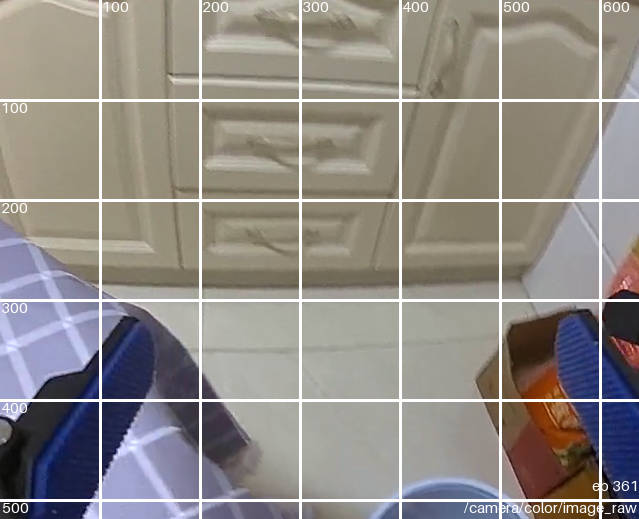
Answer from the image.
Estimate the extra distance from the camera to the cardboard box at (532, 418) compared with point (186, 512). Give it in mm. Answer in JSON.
{"result_mm": 639}
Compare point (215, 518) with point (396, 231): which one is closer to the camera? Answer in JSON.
{"result": "point (215, 518)"}
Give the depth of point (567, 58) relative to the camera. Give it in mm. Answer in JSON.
{"result_mm": 807}
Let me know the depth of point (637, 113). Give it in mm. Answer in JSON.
{"result_mm": 830}
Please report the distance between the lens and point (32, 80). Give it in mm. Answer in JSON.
{"result_mm": 735}
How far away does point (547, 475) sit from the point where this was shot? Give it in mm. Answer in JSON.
{"result_mm": 816}
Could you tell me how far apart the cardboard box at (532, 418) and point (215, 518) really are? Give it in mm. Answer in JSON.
{"result_mm": 768}
